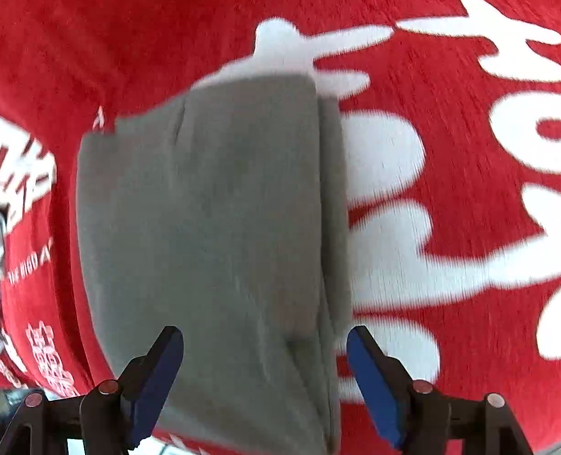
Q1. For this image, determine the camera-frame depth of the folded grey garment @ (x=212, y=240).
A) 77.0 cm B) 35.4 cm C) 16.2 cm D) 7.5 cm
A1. C

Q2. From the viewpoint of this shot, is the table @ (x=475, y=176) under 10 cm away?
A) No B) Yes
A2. A

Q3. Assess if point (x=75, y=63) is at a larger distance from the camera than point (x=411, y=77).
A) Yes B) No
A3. A

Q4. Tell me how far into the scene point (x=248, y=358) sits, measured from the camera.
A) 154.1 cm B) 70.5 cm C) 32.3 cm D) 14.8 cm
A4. D

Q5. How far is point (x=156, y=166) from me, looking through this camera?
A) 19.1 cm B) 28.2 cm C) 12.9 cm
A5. A

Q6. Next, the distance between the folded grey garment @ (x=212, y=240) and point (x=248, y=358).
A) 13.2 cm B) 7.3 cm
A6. B

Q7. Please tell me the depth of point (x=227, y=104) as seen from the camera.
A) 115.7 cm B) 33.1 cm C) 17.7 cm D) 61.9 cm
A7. C

